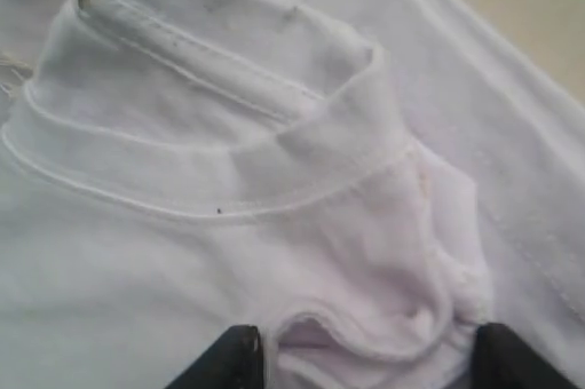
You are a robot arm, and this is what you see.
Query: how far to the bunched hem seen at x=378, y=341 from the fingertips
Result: About 0.7 centimetres
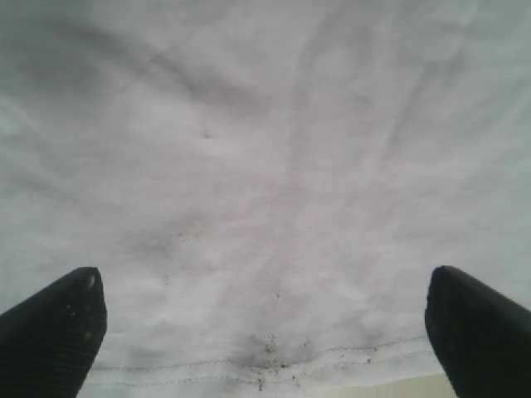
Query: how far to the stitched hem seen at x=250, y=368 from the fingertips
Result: About 7.6 centimetres
